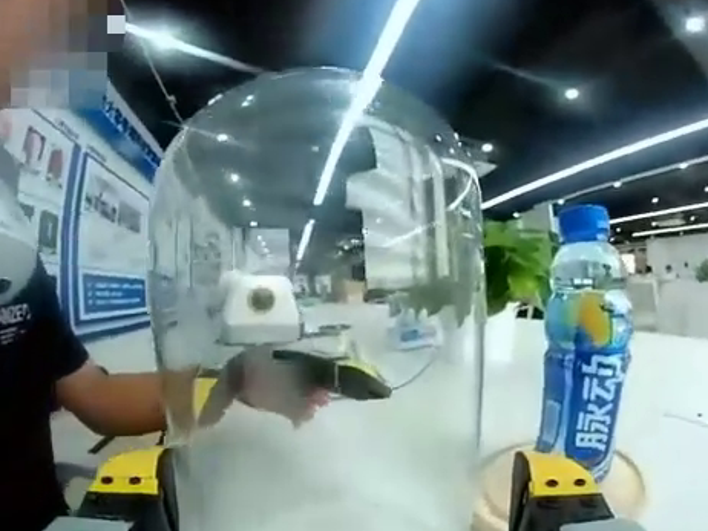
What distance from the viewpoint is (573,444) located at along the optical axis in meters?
0.161

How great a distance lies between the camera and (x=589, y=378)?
0.160m

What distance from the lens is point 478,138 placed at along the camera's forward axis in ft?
11.456

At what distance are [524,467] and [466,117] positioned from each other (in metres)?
3.696

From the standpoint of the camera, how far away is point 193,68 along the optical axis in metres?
2.254

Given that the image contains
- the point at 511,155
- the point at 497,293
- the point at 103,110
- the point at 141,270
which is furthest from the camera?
the point at 511,155

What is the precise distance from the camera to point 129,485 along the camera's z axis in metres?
0.057

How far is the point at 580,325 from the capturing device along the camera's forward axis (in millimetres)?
170

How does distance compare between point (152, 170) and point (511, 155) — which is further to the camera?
point (511, 155)

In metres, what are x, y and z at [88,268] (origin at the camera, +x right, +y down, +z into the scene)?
(-1.688, -0.033, 1.565)

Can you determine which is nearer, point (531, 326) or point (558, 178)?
point (531, 326)

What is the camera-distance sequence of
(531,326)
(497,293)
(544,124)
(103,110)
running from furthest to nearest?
(544,124) → (103,110) → (531,326) → (497,293)

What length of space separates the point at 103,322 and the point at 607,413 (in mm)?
2444

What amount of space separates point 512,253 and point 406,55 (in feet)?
8.400

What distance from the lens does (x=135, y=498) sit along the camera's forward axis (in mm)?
53

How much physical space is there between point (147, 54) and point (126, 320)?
7.333ft

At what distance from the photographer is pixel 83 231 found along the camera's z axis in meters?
1.516

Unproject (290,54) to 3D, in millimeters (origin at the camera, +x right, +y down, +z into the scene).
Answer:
(-508, -1795, 2277)

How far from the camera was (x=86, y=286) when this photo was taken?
1528mm

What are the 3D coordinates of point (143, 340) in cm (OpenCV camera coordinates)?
(-179.2, 59.8, 229.1)

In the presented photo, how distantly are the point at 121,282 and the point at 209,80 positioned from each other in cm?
195.7

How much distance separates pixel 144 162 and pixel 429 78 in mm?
2761

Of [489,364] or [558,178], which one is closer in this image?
[489,364]
